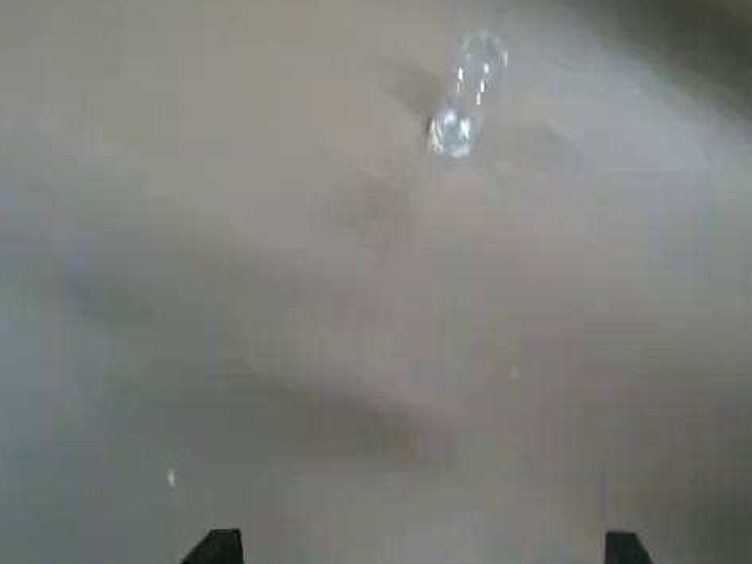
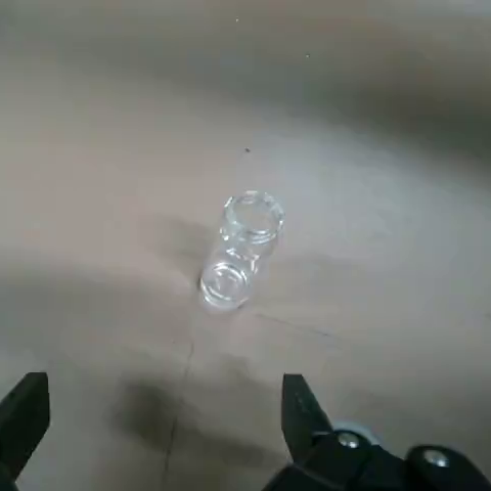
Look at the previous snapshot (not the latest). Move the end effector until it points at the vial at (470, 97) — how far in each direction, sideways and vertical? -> 1cm to the right, 17cm up
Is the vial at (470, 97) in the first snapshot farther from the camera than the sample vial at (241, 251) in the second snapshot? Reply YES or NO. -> YES
